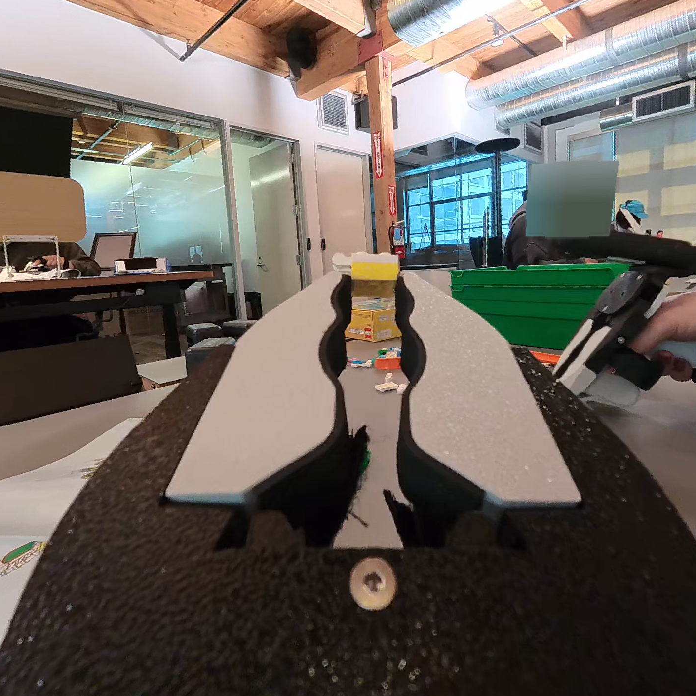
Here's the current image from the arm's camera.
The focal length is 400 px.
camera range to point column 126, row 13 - 3.23 metres.
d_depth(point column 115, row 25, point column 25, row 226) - 1.84 metres.
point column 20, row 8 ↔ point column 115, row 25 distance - 0.64 metres.
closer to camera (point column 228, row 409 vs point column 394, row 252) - Point column 228, row 409.
